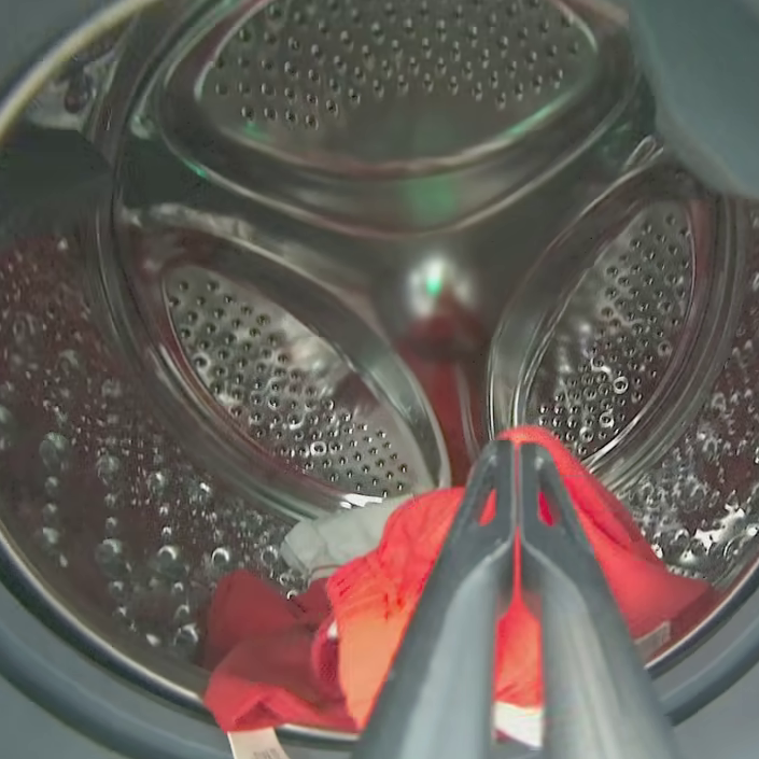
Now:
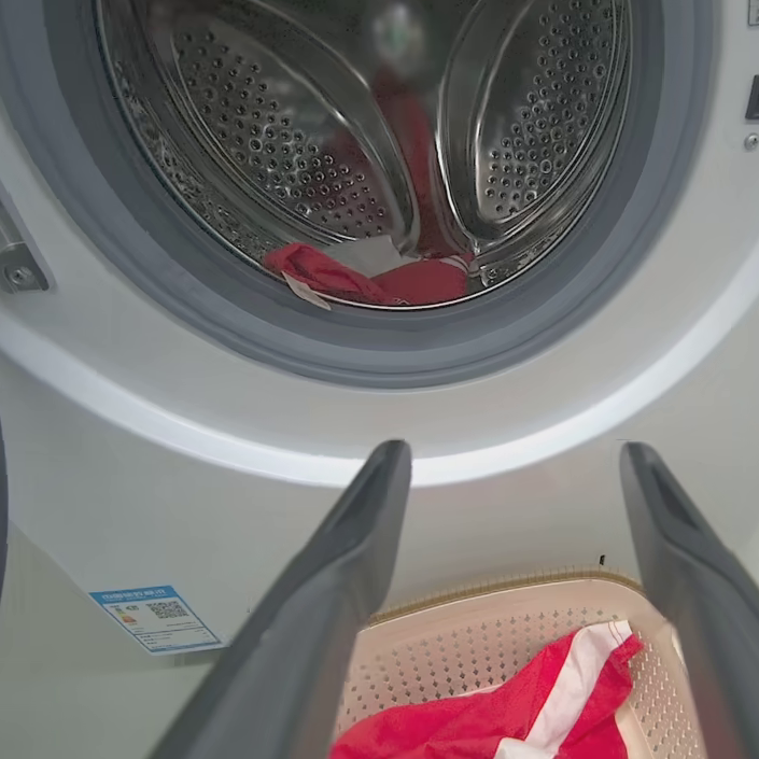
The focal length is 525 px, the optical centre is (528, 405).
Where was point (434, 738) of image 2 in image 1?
out of view
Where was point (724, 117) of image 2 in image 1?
out of view
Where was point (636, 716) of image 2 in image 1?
out of view
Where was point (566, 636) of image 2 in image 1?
out of view
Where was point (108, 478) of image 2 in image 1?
out of view
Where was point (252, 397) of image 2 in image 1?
out of view
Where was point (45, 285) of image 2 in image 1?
out of view
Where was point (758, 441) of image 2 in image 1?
out of view
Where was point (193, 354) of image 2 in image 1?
out of view
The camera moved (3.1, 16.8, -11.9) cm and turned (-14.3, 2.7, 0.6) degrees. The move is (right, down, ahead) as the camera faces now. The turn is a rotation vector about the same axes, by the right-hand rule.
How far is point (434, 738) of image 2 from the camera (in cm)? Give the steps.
Match in image 1: out of view, so can't triangulate
Depth by eye ~ 40.1 cm
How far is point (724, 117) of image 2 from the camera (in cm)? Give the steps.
Match in image 1: out of view, so can't triangulate
Depth by eye ~ 26.5 cm
